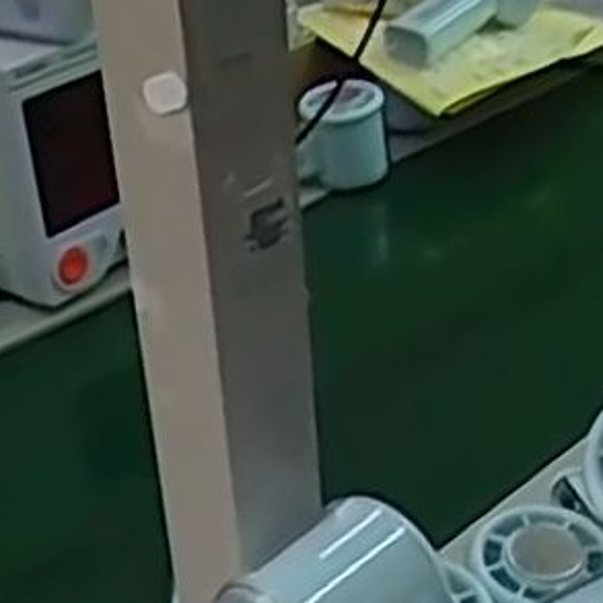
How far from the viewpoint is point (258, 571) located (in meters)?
0.444

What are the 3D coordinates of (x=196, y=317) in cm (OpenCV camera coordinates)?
(-3.1, 0.5, 40.5)

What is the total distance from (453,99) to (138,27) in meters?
0.556

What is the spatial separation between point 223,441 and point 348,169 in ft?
1.689

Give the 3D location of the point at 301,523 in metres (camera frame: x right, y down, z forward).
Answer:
(0.000, 0.075, 0.455)

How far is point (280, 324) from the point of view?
420mm

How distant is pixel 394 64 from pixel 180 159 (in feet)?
1.894

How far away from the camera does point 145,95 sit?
1.230 ft

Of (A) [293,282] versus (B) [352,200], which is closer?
(A) [293,282]

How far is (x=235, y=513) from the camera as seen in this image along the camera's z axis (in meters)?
0.434

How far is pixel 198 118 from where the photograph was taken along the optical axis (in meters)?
0.369

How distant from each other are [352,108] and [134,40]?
1.777 ft

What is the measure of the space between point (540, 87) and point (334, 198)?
236mm

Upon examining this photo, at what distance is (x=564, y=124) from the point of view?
110.6cm

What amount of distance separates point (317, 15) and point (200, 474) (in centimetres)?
62.6

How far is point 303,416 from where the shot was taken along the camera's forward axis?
0.441 meters

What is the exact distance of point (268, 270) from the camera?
16.08 inches

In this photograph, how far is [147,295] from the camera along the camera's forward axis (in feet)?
1.372

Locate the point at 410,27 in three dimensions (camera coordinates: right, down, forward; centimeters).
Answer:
(7.6, -18.9, 93.2)
